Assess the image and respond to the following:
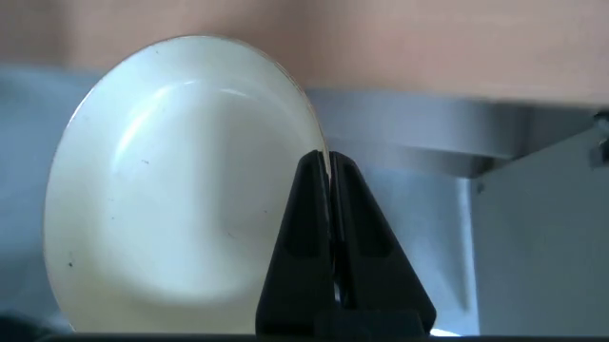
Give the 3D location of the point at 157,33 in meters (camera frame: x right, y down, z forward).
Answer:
(-0.128, -0.117, 0.266)

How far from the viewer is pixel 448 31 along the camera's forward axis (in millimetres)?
198

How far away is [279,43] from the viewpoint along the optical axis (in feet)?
0.758

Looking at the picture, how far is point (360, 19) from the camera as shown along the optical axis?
21.5 cm

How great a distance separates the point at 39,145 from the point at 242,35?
0.466m

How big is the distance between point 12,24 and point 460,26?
44.1cm

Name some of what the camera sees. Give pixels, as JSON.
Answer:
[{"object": "plate", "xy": [181, 180]}]

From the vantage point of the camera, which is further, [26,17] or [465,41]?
[26,17]

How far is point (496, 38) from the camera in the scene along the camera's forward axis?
190 millimetres

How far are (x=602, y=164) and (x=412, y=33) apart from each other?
0.253 meters

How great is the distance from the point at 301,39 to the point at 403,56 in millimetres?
75

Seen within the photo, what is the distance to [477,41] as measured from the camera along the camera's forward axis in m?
0.193

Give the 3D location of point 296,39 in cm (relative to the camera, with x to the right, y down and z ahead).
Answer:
(-0.6, -9.5, 22.7)

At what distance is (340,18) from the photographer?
8.60 inches

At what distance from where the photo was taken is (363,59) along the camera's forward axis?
213 millimetres

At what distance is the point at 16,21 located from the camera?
32.7 centimetres

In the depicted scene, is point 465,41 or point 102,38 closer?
point 465,41
